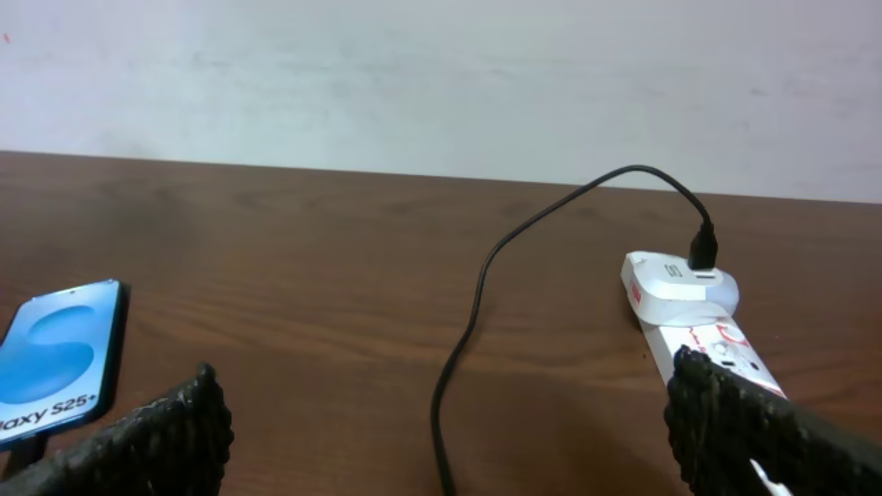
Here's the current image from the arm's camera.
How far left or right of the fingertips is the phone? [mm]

left: 278

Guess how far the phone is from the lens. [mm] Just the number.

328

